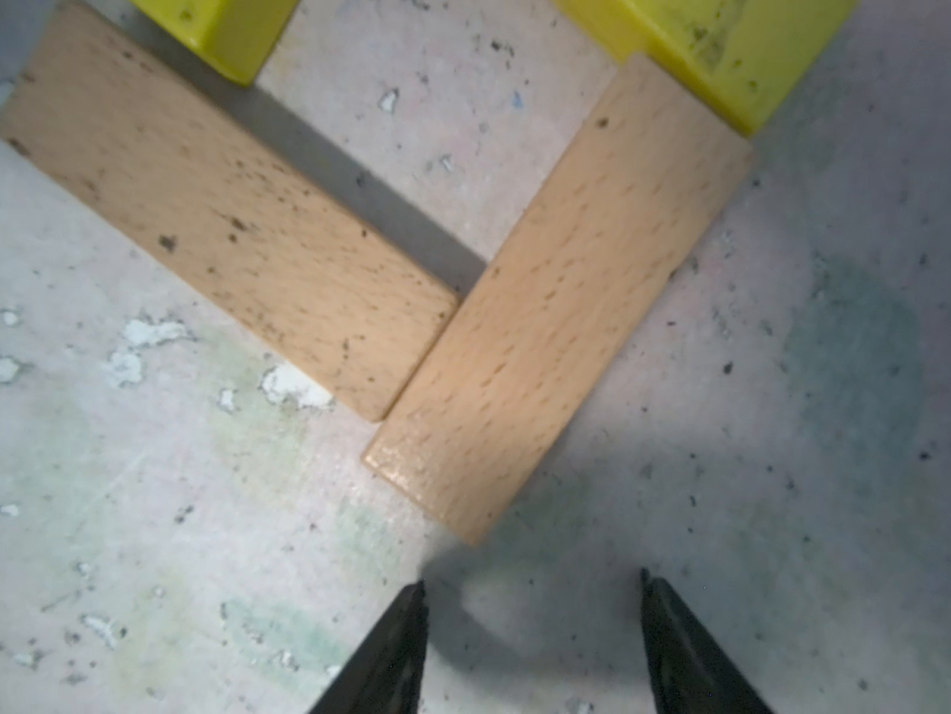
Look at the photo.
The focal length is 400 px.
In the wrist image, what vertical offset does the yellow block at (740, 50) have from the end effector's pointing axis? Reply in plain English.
Target offset 4.1 inches up.

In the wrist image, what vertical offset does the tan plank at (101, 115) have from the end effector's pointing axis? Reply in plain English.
Target offset 3.7 inches up.

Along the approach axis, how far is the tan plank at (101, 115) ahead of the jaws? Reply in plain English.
1.2 inches along the approach axis.

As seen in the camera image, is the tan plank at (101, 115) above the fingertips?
Yes.

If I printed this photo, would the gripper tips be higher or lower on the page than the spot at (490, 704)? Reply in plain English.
The gripper tips are higher in the photo.

